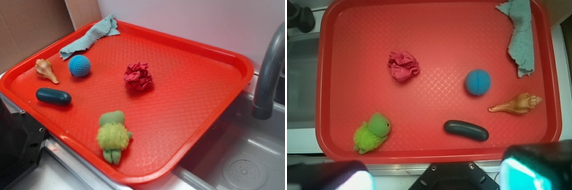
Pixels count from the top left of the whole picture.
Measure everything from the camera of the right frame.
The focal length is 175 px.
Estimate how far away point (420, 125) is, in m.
0.292
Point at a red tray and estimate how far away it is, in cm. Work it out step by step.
Position in the image: (437, 2)
Opposite edges: (317, 80), (555, 71)
Span in pixels = sqrt((555 - 317)**2 + (80 - 71)**2) = 238 px
Physical span ~ 40.8 cm
Distance from the camera = focal length * physical span / span in pixels = 175 * 40.8 / 238 = 30.0 cm
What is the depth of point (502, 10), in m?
0.314
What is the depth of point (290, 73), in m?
0.298
